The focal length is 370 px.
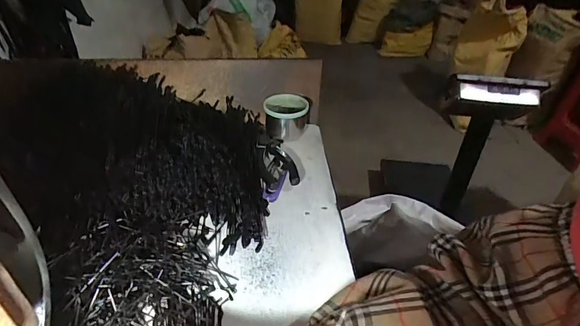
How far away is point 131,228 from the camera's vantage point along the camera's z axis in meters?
0.357

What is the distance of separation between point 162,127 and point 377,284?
30.5 cm

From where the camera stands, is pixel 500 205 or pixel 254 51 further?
pixel 254 51

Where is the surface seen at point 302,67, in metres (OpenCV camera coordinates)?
(0.018, -0.145, 0.562)

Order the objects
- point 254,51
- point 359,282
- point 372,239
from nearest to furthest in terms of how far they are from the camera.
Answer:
1. point 359,282
2. point 372,239
3. point 254,51

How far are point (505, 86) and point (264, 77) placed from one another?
702 mm

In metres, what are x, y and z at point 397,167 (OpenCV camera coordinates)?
(0.517, 0.021, 1.787)

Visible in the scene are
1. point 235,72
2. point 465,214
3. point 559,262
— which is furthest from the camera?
point 465,214

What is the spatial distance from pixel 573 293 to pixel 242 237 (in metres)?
0.290

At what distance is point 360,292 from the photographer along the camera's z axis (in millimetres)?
304

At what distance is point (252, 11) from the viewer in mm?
2178

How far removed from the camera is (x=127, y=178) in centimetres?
38.6

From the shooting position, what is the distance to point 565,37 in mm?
2283

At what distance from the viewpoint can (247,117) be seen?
0.608 meters

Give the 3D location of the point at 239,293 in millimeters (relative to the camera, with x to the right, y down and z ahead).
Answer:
(-49, 127, 357)

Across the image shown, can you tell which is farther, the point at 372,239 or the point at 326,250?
the point at 372,239

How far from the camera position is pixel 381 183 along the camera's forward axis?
1844mm

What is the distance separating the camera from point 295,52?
248.3cm

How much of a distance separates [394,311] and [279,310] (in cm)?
12.5

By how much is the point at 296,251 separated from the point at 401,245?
57.2 centimetres

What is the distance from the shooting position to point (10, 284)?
0.155 metres

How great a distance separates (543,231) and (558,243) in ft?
0.042

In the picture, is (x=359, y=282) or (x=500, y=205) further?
(x=500, y=205)
